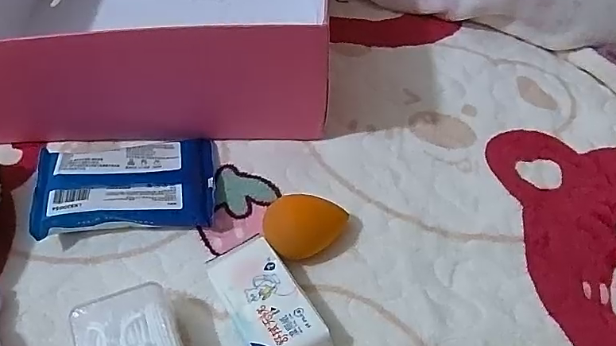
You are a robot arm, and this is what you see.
Q1. Thinking about their actual sizes, which is smaller, the blue packet at (148, 183) or the pink box at (161, 10)?
A1. blue packet

Q2. As seen in the frame, should the blue packet at (148, 183) be carried up or down to reach the pink box at (161, 10)?
A2. up

